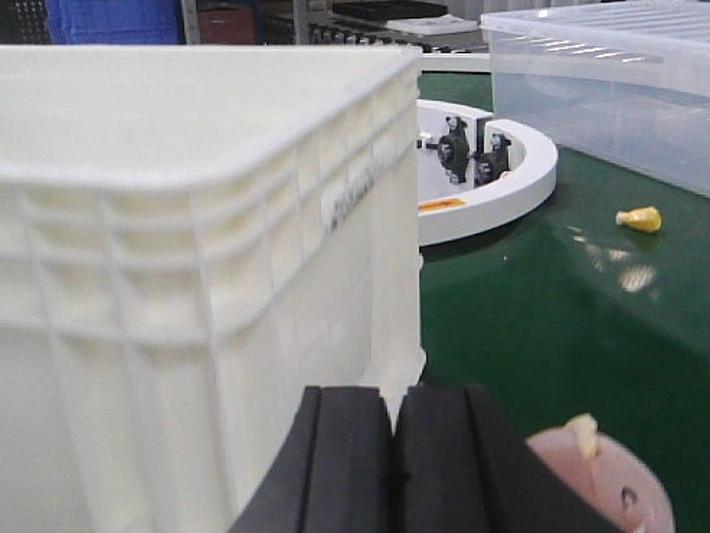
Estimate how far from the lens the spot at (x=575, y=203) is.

about 82.3 centimetres

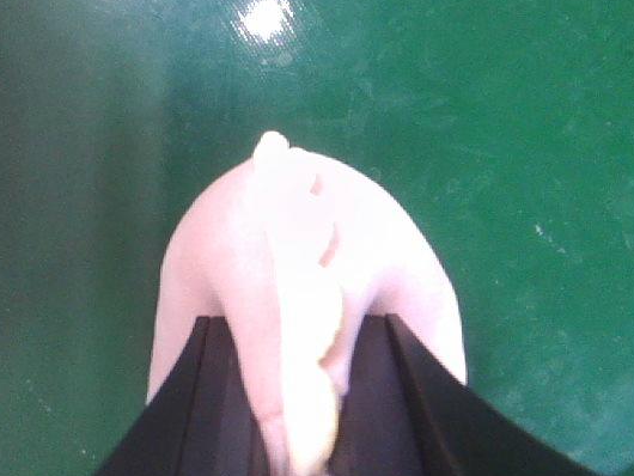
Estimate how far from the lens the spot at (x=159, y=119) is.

about 18.2 centimetres

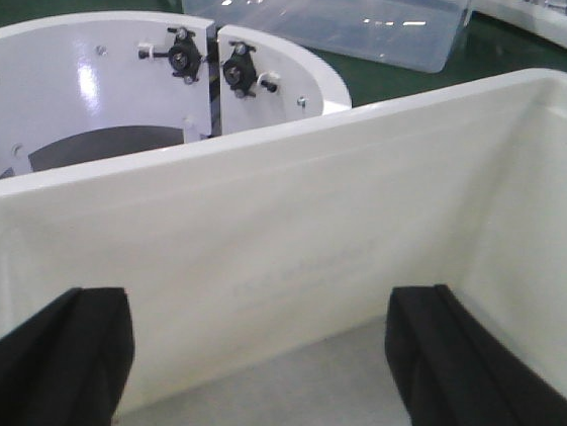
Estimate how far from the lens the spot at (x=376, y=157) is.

about 32.1 centimetres

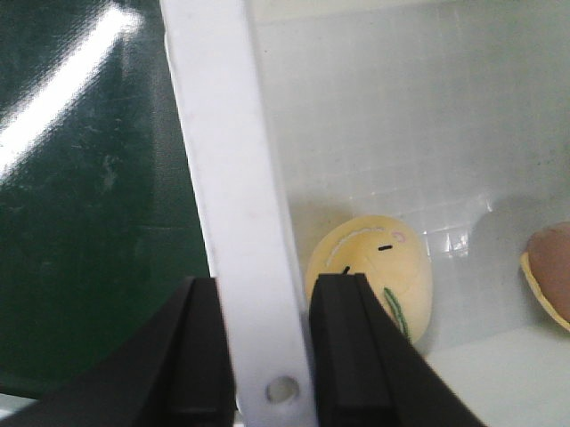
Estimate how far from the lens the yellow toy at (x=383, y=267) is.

about 25.6 centimetres

